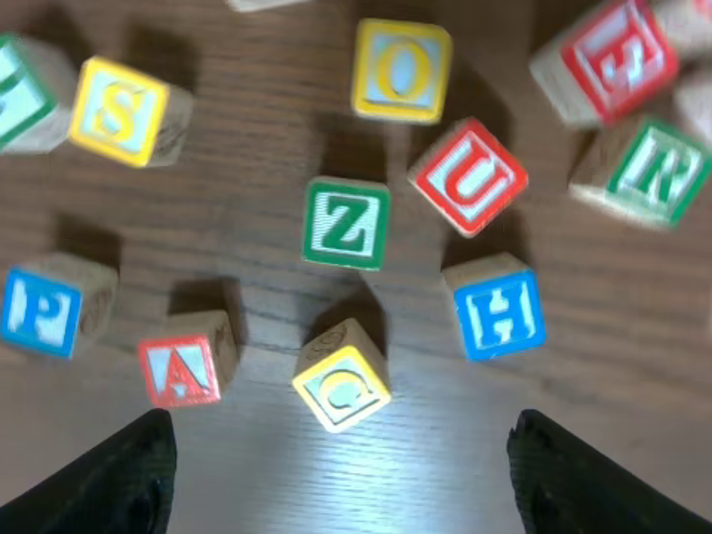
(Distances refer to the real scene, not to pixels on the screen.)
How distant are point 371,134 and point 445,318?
0.085m

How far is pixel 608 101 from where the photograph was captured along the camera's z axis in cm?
16.3

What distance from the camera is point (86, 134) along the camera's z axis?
0.167 meters

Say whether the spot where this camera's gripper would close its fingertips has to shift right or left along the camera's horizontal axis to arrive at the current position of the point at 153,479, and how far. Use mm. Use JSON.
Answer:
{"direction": "left", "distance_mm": 32}

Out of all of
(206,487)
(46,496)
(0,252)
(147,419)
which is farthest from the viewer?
(206,487)

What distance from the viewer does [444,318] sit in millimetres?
214

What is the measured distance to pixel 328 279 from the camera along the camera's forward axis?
0.210 meters

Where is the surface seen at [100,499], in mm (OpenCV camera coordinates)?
(-36, 33, 66)

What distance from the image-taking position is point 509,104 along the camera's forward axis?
0.192 meters

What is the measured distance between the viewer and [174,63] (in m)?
0.189

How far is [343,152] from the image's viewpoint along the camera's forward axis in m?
0.197

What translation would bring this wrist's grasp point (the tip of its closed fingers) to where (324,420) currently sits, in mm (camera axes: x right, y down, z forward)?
(-9, 28, 99)

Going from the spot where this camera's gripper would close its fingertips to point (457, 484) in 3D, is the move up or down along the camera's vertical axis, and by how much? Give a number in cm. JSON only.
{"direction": "down", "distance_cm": 7.2}

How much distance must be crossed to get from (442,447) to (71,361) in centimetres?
18.0

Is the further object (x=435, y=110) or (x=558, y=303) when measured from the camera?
(x=558, y=303)

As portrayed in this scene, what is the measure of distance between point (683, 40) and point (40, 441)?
12.88 inches

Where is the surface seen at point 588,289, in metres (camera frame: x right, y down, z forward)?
(0.100, 0.010, 0.211)

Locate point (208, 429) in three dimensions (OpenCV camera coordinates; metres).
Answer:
(-0.071, 0.078, 0.229)

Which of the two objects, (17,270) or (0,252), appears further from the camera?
(0,252)

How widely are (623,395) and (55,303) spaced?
246mm

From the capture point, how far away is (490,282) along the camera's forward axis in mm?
179

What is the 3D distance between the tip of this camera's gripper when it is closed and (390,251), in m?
0.120

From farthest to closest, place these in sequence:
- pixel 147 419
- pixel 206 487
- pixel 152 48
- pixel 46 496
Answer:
pixel 206 487 → pixel 152 48 → pixel 147 419 → pixel 46 496

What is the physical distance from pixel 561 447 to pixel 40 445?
25.2 centimetres

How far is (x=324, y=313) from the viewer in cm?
21.4

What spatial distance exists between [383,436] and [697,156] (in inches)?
6.66

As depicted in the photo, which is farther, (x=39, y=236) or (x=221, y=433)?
(x=221, y=433)
